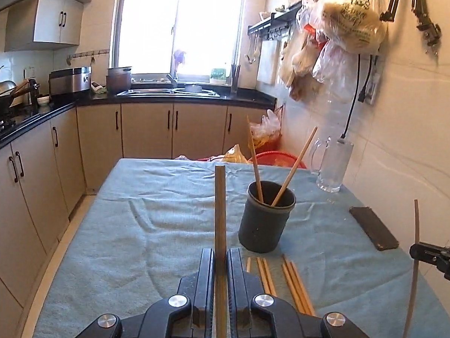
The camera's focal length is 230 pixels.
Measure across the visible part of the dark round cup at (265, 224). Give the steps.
Physical size ≈ 12.4 cm
Opposite edges: (259, 252), (274, 183)
Apparent size = sqrt((274 - 259)^2 + (252 - 183)^2) = 71 px
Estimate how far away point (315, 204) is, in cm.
55.4
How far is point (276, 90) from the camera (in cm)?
147.8
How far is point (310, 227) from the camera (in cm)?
46.8
